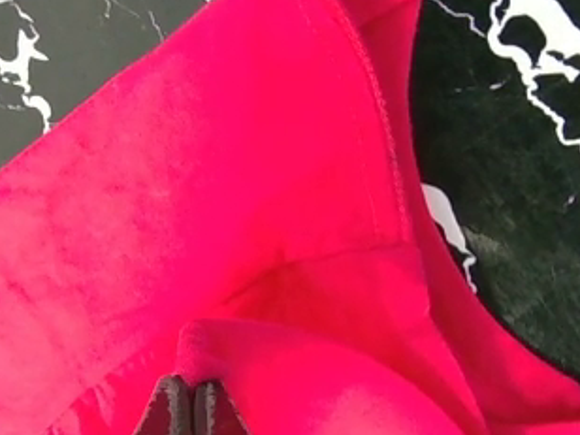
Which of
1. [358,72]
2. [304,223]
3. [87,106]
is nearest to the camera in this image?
[358,72]

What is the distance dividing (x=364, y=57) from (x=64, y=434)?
0.206m

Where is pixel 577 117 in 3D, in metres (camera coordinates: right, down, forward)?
(0.078, -0.027, 0.217)

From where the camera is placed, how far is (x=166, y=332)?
0.882 feet

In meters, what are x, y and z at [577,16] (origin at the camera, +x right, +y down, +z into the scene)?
(0.075, -0.053, 0.212)

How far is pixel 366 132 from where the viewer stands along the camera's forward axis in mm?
217

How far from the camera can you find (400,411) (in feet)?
0.720

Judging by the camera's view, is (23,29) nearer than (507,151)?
No

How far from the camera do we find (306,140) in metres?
0.226

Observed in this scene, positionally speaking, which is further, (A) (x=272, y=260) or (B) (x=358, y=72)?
(A) (x=272, y=260)

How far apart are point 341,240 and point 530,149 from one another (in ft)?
0.194

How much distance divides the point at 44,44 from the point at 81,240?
7.2 centimetres

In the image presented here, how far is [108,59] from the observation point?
259 millimetres

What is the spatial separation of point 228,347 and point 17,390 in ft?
0.595

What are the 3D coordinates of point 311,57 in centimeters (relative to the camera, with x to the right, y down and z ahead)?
(0.5, -4.5, 21.6)

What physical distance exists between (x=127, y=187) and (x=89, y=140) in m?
0.022

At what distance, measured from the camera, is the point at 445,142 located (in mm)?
230

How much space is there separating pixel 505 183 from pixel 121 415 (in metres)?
0.170

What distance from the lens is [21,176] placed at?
0.274 m

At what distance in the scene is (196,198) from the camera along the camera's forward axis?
0.246 m

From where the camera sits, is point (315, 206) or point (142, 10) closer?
point (315, 206)

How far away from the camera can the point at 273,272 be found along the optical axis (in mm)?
241

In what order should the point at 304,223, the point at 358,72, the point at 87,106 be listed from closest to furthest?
the point at 358,72, the point at 304,223, the point at 87,106
